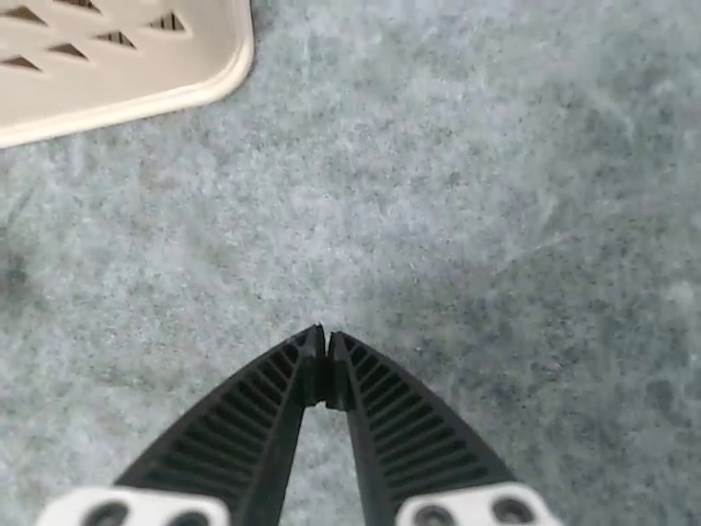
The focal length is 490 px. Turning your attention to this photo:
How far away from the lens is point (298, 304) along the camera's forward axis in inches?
6.06

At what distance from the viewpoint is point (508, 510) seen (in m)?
0.074

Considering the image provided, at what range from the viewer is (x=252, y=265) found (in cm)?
15.9

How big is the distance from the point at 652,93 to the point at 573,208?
4.2cm

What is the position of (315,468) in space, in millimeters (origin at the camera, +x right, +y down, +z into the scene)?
(-13, 59, 142)

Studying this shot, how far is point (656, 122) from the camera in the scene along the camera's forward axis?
0.473ft

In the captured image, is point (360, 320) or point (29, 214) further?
point (29, 214)

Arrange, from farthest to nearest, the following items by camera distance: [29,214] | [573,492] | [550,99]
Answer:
1. [29,214]
2. [550,99]
3. [573,492]

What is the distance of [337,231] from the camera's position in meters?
0.156

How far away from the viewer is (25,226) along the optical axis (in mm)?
177

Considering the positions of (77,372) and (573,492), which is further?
(77,372)

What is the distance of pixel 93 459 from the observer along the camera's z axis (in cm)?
15.5

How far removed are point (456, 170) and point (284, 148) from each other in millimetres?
57

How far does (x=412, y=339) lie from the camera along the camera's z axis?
145mm

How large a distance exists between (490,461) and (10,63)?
0.536 ft

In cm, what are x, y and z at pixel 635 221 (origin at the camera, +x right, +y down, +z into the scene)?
(7.7, -1.2, 14.0)

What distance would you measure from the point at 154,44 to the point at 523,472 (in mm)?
158

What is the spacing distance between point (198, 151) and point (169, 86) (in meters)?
0.023

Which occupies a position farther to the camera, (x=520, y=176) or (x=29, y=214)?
(x=29, y=214)

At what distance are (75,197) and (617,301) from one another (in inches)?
7.05

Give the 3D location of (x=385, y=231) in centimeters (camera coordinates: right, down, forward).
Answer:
(0.8, -1.0, 15.4)

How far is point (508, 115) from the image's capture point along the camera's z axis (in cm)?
15.3

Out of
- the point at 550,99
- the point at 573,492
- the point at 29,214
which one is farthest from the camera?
the point at 29,214
